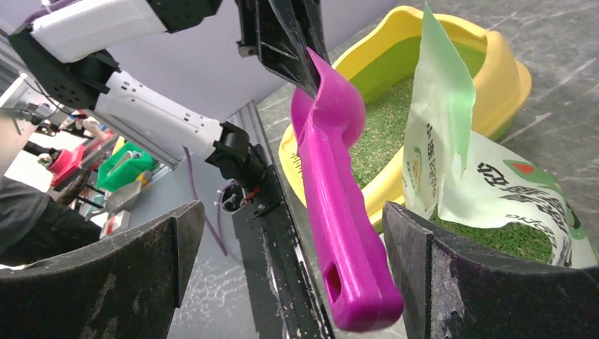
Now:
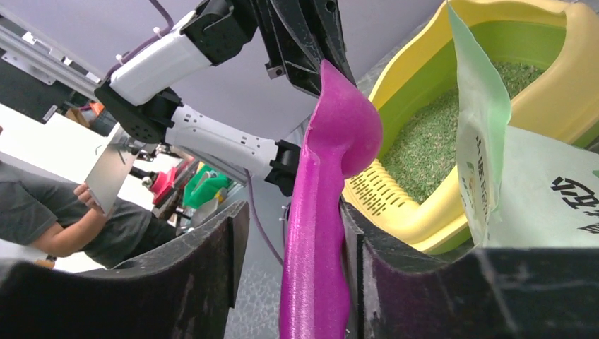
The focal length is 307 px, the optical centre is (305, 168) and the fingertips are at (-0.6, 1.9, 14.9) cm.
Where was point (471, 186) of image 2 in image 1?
[415, 169]
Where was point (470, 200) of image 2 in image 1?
[411, 181]
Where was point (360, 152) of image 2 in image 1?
[352, 133]
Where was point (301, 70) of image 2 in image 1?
[278, 53]
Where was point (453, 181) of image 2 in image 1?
[395, 166]
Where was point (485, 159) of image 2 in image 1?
[436, 142]
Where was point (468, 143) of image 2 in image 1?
[418, 130]
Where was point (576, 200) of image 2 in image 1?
[492, 180]
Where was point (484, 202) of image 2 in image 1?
[433, 177]
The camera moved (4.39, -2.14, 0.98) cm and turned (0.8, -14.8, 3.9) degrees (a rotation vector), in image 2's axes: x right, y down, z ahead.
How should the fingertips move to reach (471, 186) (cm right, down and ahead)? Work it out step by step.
In image 1: (415, 169)
Lens distortion: small
Corrected for the turn = (415, 169) rotated by (-0.8, 14.8, -3.9) degrees = (516, 162)
Parallax in x = 516 − 471 = 45 px
Pixels from centre = 516 − 305 = 211 px
Depth = (focal length × move right − pixels from centre × move ahead) / parallax = (307 × 4.39 − 211 × 0.98) / 45 = (1347.73 − 206.78) / 45 = 1140.95 / 45 = 25.4 cm
Right of the camera ≈ 13.9 cm
Down from the camera ≈ 1.6 cm
Offset = (right, down, depth) − fingertips = (13.9, 1.6, 25.4) − (-0.6, 1.9, 14.9) = (14.5, -0.3, 10.5) cm
Is that point where the fingertips would close? no
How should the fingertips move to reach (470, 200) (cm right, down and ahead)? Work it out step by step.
In image 1: (411, 181)
Lens distortion: small
Corrected for the turn = (411, 181) rotated by (-0.8, 14.8, -3.9) degrees = (512, 176)
Parallax in x = 512 − 470 = 42 px
Pixels from centre = 512 − 305 = 207 px
Depth = (focal length × move right − pixels from centre × move ahead) / parallax = (307 × 4.39 − 207 × 0.98) / 42 = (1347.73 − 202.86) / 42 = 1144.87 / 42 = 27.3 cm
Right of the camera = (x − centre x) × depth / focal length = (470 − 305) × 27.3 / 307 = 14.7 cm
Down from the camera = (y − centre y) × depth / focal length = (200 − 168) × 27.3 / 307 = 2.8 cm
Offset = (right, down, depth) − fingertips = (14.7, 2.8, 27.3) − (-0.6, 1.9, 14.9) = (15.3, 0.9, 12.4) cm
Is that point where the fingertips would close? no
